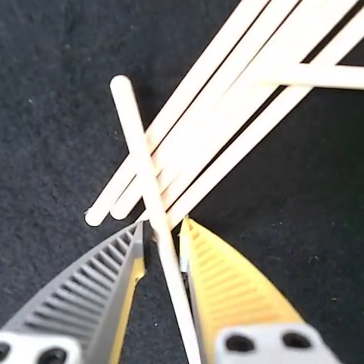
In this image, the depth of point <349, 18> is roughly 8.5 centimetres.
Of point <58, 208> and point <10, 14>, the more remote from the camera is point <58, 208>.
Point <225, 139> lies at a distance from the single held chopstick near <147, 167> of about 2.3 centimetres.
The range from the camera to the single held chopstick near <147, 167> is 9.4 centimetres.
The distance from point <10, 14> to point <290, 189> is 8.7 centimetres.
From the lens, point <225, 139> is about 9.5 centimetres away.
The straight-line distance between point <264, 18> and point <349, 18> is 2.0 centimetres.
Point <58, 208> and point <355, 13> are 9.3 centimetres apart.
